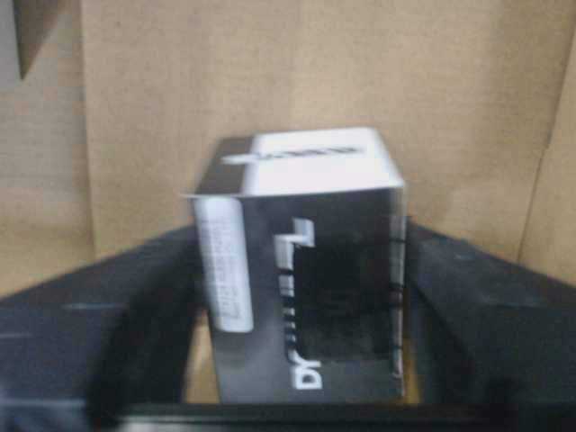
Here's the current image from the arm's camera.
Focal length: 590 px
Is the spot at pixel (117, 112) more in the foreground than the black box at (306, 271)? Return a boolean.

false

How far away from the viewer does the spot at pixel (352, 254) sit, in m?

0.126m

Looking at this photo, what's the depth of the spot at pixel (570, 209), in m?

0.159m

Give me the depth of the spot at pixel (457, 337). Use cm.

11.3cm

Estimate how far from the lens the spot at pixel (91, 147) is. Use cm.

17.9cm

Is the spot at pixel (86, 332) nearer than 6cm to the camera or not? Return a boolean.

false

